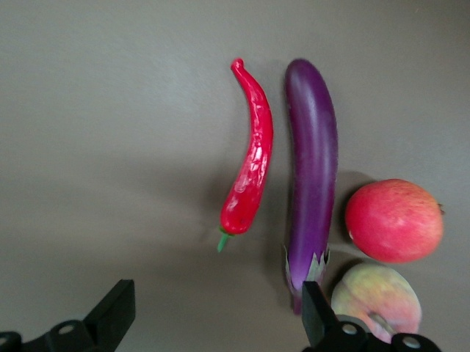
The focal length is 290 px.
Prompt: Is 0.3m more than the distance from the fingertips to the eggplant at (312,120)? (Y/N)
Response: Y

Prompt: Give the end-effector-frame move to the fruit at (393,216), all three parts. (Unit: m) A rough figure will do. Tell me briefly.
Response: Shift 0.14m to the right, 0.03m up and 0.07m forward.

Prompt: I want to know the distance between the gripper fingertips and the red chili pepper. (Unit: m) A rough figure will do. Tell me briefly.
Response: About 0.11m from the red chili pepper.

